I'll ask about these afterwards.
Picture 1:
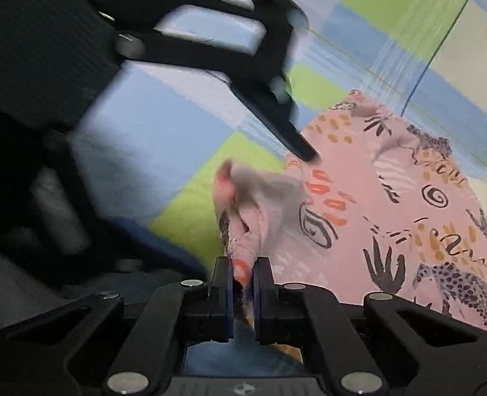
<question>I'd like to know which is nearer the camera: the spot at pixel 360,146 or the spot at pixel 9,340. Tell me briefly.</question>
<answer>The spot at pixel 9,340 is closer to the camera.</answer>
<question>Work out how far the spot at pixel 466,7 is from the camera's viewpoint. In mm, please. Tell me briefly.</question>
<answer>Approximately 511mm.</answer>
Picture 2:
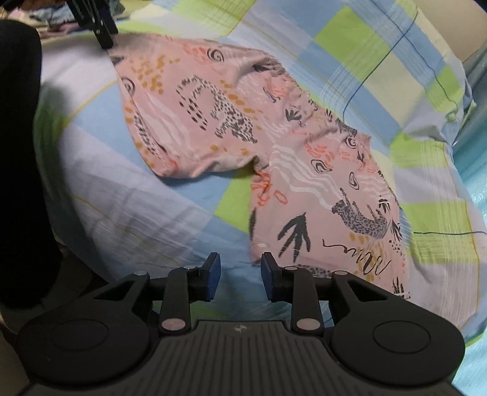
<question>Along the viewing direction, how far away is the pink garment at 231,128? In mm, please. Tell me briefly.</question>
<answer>235mm from the camera.</answer>
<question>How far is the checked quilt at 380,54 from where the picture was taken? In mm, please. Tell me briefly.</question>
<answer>The depth is 418mm.</answer>
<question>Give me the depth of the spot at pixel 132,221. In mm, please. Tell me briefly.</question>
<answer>Roughly 171mm from the viewpoint.</answer>
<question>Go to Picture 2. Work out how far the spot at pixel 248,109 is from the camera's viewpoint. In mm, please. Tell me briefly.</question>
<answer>Close to 257mm.</answer>
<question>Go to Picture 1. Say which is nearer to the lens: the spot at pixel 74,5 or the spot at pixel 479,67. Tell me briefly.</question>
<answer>Should be the spot at pixel 74,5.</answer>
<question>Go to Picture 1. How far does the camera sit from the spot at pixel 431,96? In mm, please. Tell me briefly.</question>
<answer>Close to 568mm.</answer>
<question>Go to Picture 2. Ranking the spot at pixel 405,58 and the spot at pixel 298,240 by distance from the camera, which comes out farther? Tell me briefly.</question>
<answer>The farther one is the spot at pixel 405,58.</answer>
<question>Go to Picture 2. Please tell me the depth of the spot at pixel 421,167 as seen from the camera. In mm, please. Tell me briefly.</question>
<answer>434mm.</answer>
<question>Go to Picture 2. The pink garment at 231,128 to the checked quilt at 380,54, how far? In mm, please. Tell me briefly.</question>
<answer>Around 525mm, point to point.</answer>
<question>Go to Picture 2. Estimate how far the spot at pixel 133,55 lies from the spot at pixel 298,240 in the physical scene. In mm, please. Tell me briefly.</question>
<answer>Approximately 295mm.</answer>
